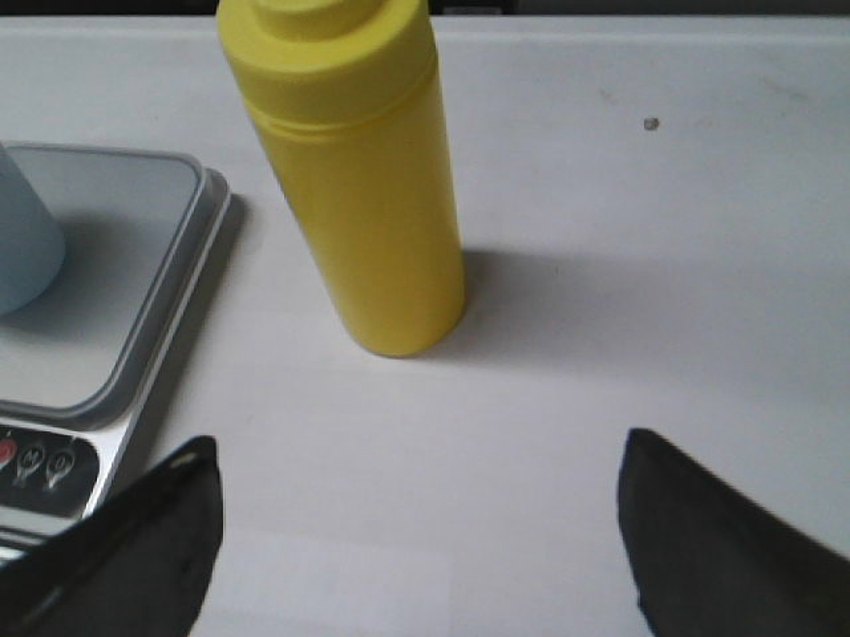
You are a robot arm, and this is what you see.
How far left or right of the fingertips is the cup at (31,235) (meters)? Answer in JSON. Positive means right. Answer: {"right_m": -0.175}
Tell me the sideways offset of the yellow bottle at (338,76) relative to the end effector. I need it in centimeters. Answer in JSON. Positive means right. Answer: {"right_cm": -2.4}
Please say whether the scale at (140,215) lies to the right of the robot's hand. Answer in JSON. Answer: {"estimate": false}
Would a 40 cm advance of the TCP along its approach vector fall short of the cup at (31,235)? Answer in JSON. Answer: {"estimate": false}
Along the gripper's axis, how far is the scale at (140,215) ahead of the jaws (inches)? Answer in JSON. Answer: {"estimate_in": 8.6}
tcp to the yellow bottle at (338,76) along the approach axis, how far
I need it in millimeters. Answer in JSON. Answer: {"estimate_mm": 82}
